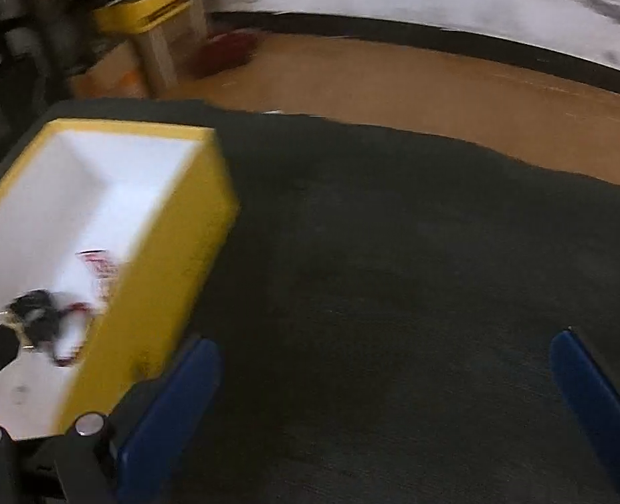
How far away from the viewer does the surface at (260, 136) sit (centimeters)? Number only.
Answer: 50.9
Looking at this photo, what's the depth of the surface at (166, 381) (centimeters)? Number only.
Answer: 9.0
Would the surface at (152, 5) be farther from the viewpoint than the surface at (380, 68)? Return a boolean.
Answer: false
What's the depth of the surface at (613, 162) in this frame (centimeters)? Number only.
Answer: 101.5
